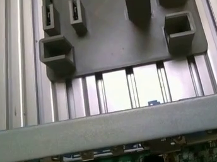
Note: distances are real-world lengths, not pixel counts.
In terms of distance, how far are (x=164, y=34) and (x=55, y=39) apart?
0.133 metres

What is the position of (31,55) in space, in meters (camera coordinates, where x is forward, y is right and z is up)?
(0.341, -0.101, 0.034)

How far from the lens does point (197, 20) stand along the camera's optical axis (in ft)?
1.015

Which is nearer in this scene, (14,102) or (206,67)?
(206,67)

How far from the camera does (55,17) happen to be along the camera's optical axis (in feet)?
1.065

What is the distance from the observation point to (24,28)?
1.169 ft

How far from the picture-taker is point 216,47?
300 mm

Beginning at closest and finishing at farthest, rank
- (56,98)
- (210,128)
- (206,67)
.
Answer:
(210,128) < (206,67) < (56,98)

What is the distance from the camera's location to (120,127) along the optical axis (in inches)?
4.90

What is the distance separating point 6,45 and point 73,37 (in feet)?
0.320

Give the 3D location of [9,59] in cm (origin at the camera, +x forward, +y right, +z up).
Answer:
(34.5, -13.1, 2.9)

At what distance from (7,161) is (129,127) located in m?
0.063

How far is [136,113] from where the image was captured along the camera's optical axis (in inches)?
4.91

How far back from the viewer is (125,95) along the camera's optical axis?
0.303 m

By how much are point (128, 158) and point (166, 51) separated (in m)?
0.136

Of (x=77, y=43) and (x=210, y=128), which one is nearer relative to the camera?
(x=210, y=128)

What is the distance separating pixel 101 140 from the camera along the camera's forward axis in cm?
12.4
